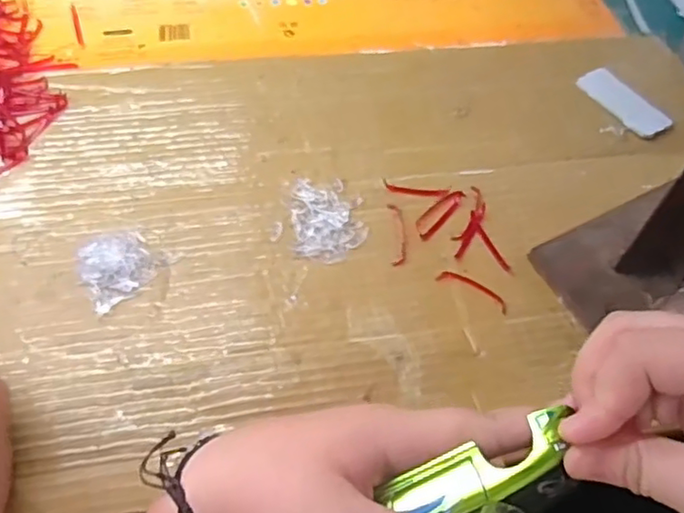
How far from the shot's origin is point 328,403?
33.3 cm

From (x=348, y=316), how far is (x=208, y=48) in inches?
10.06

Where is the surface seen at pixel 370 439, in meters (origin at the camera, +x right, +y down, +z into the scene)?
(0.012, 0.072, 0.251)

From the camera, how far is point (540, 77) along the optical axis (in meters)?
0.475

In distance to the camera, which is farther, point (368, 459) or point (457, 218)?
point (457, 218)

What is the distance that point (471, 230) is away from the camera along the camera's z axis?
0.393m

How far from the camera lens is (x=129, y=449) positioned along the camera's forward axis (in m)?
0.318

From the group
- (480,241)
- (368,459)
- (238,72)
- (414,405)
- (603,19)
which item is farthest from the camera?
(603,19)

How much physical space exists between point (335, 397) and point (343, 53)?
278 millimetres

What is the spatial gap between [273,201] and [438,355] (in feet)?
0.474

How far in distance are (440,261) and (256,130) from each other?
0.163 metres

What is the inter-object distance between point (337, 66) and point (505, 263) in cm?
20.6

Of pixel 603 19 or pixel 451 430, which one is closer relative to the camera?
pixel 451 430

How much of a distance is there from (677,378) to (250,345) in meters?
0.216

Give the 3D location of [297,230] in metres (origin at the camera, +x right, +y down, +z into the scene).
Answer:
(-0.028, -0.017, 0.387)

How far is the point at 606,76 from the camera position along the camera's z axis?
0.479m

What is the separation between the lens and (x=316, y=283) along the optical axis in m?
0.370

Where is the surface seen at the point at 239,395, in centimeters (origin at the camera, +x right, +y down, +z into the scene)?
(-5.4, 7.3, 33.2)

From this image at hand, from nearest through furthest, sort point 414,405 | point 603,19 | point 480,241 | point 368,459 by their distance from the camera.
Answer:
1. point 368,459
2. point 414,405
3. point 480,241
4. point 603,19

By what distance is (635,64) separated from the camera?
1.600 ft

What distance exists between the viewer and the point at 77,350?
13.60 inches

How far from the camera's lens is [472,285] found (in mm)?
376

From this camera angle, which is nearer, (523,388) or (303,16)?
(523,388)
